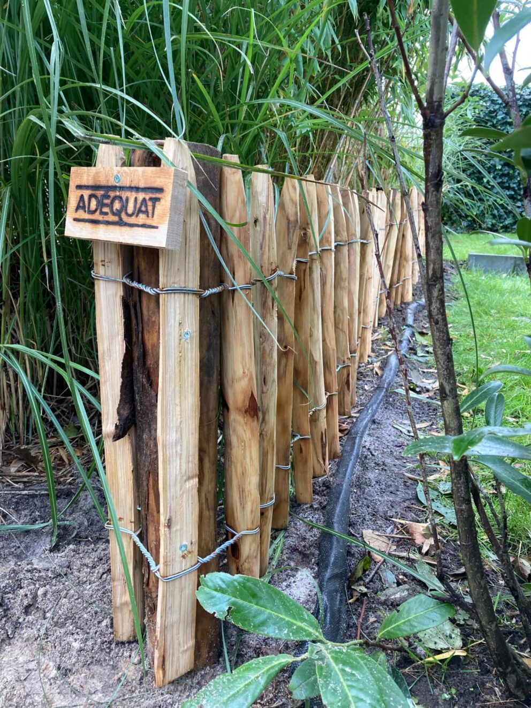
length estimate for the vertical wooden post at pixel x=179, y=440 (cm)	59
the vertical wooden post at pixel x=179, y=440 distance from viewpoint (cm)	80
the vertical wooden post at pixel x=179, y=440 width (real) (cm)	4
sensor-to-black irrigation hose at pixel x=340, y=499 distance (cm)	114
